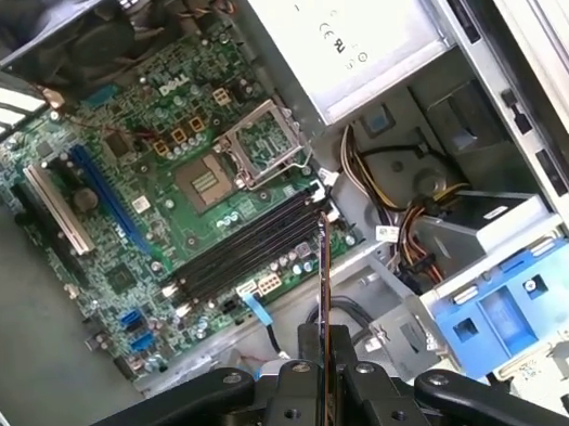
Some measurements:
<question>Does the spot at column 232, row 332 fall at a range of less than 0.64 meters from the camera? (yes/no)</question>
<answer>yes</answer>
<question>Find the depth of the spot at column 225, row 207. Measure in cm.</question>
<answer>Roughly 37.3 centimeters.</answer>
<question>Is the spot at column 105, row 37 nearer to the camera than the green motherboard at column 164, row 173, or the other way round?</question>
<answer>The spot at column 105, row 37.</answer>
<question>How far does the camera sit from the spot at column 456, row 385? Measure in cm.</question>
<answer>Looks like 10.5 centimeters.</answer>
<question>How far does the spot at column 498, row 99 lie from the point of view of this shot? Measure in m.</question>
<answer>0.217 meters from the camera.</answer>
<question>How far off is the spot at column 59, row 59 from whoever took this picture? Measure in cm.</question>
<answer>25.5 centimeters.</answer>
